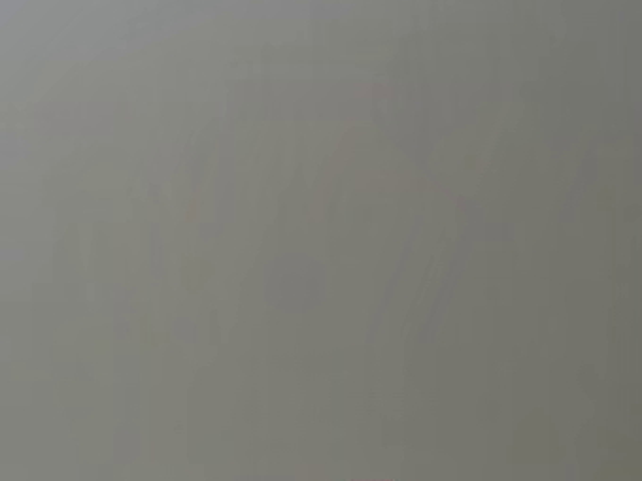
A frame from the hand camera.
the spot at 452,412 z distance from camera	33.4 cm
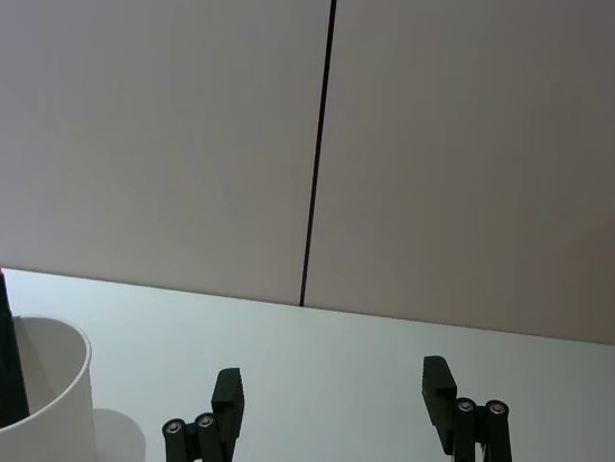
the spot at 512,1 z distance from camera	31.1 cm
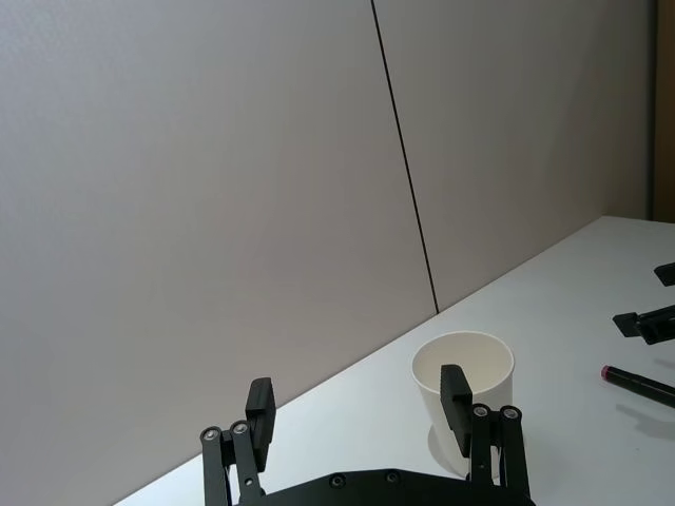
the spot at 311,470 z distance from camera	42.5 cm
